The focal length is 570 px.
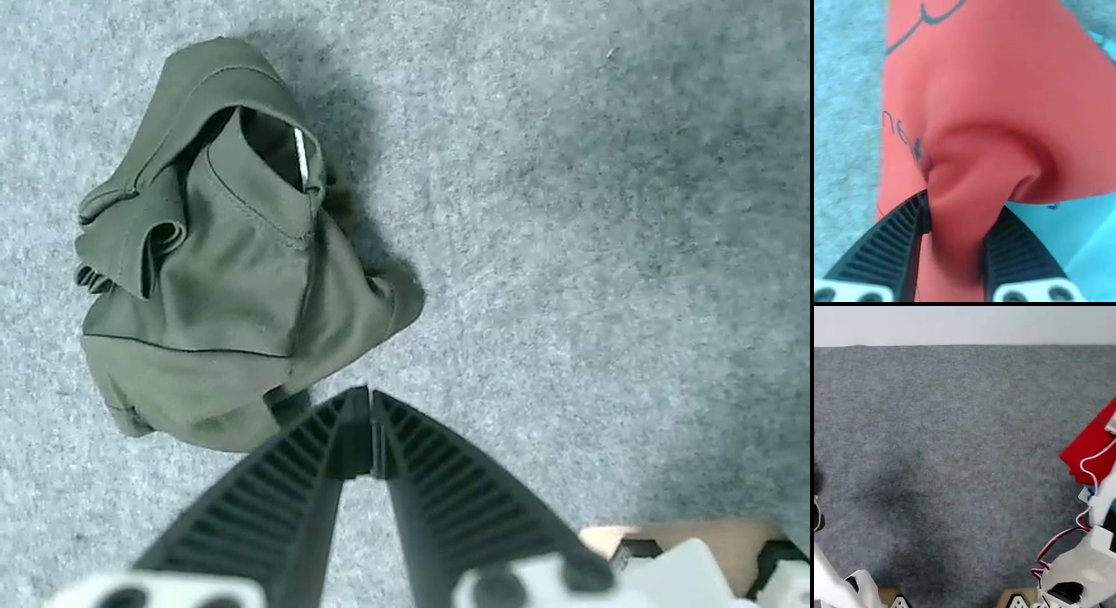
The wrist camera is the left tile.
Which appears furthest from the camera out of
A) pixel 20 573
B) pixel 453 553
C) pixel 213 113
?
pixel 20 573

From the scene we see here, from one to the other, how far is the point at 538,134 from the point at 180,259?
0.153m

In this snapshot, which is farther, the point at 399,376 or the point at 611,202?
the point at 399,376

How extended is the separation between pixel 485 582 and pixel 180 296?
18.3 cm

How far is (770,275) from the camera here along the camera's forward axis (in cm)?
22.0

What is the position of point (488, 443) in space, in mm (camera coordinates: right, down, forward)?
(39, 61, 255)

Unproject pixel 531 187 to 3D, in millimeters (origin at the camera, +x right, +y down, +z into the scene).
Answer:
(54, -50, 240)

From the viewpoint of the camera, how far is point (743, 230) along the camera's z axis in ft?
0.726

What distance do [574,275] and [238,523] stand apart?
0.185 metres

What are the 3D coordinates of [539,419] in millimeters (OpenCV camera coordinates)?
(59, 49, 247)

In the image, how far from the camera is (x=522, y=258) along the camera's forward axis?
9.60 inches

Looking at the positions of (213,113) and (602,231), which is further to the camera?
(602,231)

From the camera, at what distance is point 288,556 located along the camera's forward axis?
0.267 ft

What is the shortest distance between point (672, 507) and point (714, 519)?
16mm

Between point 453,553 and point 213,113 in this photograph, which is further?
point 213,113

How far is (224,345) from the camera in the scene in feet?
0.749

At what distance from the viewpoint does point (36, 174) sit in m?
0.305

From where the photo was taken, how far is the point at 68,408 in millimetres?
315

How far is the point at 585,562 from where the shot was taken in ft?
0.263

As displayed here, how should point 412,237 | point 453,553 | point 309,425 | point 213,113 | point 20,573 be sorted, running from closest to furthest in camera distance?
point 453,553, point 309,425, point 213,113, point 412,237, point 20,573

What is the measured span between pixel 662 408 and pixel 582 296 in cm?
5.6

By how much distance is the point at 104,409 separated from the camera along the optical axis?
309mm

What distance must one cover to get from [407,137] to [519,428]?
13.7 centimetres
